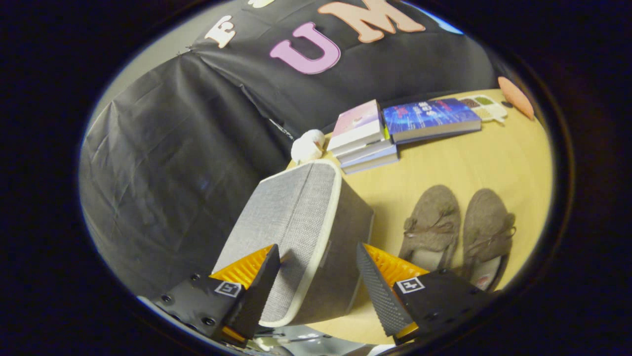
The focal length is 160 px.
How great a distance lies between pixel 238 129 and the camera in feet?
2.463

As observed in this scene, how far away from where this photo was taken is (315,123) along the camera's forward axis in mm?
859

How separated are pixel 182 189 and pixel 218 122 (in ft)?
1.392

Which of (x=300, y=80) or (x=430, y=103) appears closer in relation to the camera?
(x=430, y=103)

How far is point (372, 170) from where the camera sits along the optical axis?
1.365 feet

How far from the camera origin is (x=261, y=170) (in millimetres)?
845

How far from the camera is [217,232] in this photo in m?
0.628

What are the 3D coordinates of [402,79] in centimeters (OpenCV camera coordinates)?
(34.3, -50.9, 48.0)

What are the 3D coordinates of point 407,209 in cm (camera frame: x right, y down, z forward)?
(17.0, 5.7, 28.5)

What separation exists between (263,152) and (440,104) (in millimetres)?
869

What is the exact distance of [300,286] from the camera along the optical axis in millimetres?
113

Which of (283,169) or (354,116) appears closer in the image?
(354,116)

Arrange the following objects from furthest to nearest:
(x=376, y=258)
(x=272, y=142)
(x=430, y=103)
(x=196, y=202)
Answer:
(x=272, y=142) → (x=196, y=202) → (x=430, y=103) → (x=376, y=258)

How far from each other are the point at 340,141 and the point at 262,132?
0.623m

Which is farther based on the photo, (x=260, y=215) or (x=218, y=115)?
(x=218, y=115)

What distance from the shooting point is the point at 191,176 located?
0.565 meters

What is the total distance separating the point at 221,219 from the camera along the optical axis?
65.4cm

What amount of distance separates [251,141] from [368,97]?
0.658 m

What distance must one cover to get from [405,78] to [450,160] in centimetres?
50.0

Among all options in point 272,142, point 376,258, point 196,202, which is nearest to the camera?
point 376,258

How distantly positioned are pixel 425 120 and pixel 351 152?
224mm

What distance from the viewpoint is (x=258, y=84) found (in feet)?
2.259

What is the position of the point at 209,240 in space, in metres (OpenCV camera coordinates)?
(-0.526, 0.298, 0.587)
